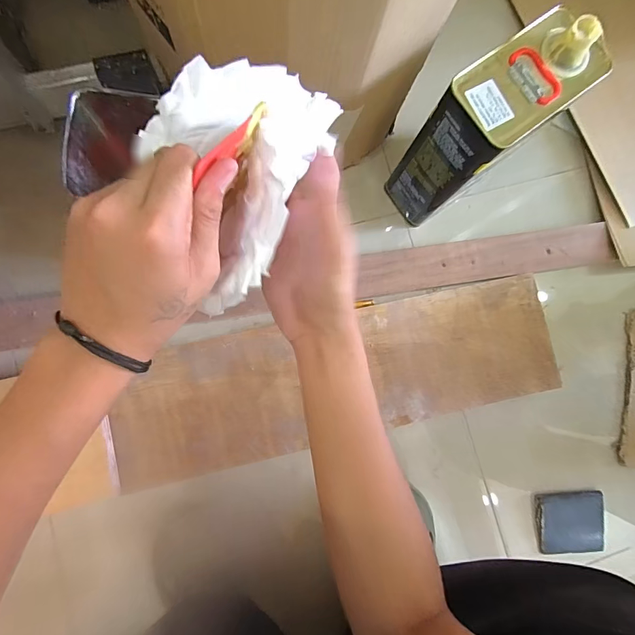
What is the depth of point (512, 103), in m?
0.471
